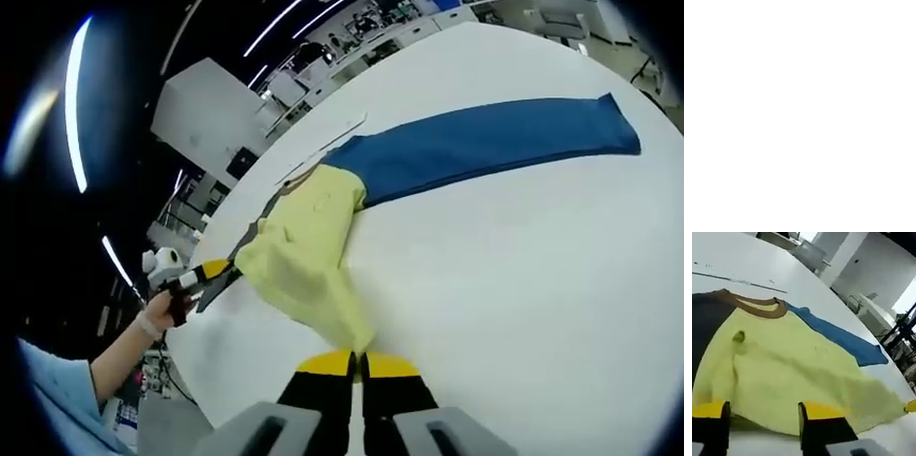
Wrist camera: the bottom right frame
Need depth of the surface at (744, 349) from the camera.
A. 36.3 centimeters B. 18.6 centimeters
B. 18.6 centimeters
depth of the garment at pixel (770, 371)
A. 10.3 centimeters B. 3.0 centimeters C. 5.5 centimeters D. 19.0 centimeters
D. 19.0 centimeters
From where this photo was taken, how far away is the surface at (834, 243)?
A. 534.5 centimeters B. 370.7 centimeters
B. 370.7 centimeters
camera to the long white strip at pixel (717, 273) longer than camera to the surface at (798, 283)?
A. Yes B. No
B. No
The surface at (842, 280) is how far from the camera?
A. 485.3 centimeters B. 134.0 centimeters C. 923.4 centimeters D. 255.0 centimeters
A. 485.3 centimeters
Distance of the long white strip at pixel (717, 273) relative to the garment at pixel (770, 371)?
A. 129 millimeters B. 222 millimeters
B. 222 millimeters
